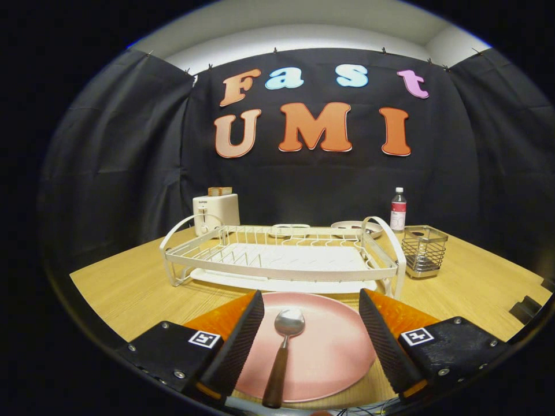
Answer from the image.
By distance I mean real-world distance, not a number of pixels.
direct distance point (x=187, y=99)–point (x=380, y=104): 1210 mm
point (x=388, y=322) distance from viewpoint: 75 mm
point (x=380, y=104) depth (from camera): 740 mm
